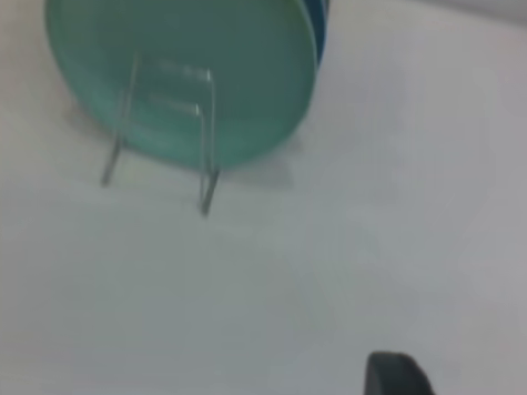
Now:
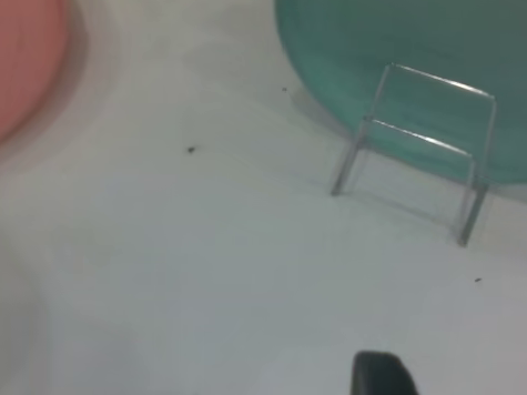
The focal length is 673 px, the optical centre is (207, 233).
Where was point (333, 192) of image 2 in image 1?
[102, 182]
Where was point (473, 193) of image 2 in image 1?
[207, 177]
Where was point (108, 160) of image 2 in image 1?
out of view
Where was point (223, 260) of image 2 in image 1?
[8, 236]
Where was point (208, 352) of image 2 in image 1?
out of view
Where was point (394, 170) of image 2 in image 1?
[148, 164]
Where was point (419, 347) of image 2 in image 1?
[179, 287]
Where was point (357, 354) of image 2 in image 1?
[131, 296]
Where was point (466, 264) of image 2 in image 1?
[208, 227]
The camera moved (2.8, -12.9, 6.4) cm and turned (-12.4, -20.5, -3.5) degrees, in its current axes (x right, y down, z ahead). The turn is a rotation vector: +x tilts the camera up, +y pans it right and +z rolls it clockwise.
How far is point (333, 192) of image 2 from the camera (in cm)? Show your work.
Same point in image 1: (102, 182)
Lens distortion: small
With the camera's turn undone = (102, 182) rotated by (12.4, 20.5, 3.5) degrees = (355, 29)
Shift in y = 29 - 192 = -163 px
Pixels from centre = 29 - 233 = -204 px
Depth = (focal length * move down - pixels from centre * move ahead) / shift = (673 * (-12.9) - (-204) * 6.4) / (-163) = (-8681.7 - (-1305.6)) / (-163) = -7376.1 / (-163) = 45.3 cm
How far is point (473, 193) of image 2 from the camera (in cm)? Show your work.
Same point in image 1: (207, 177)
Lens distortion: small
With the camera's turn undone = (207, 177) rotated by (12.4, 20.5, 3.5) degrees = (474, 22)
Shift in y = 22 - 193 = -171 px
Pixels from centre = 22 - 233 = -211 px
Depth = (focal length * move down - pixels from centre * move ahead) / shift = (673 * (-12.9) - (-211) * 6.4) / (-171) = (-8681.7 - (-1350.4)) / (-171) = -7331.3 / (-171) = 42.9 cm
